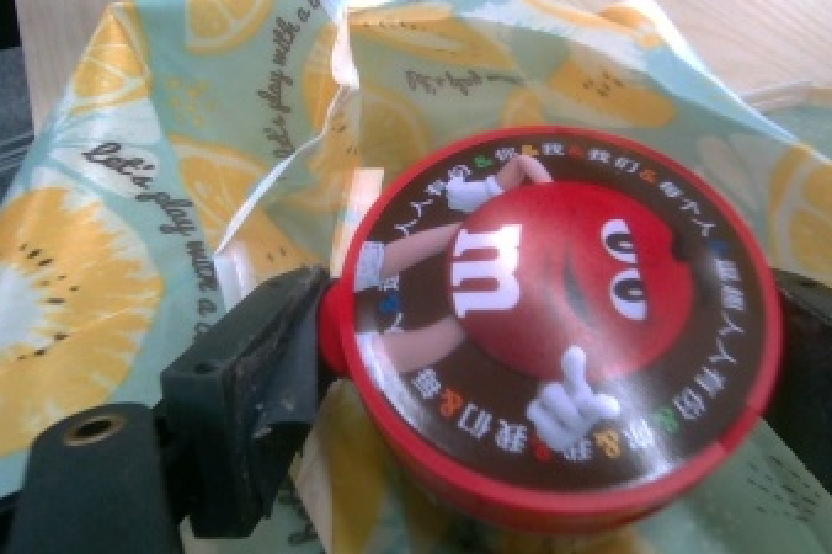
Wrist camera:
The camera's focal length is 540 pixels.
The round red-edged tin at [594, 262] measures 5.3 cm across.
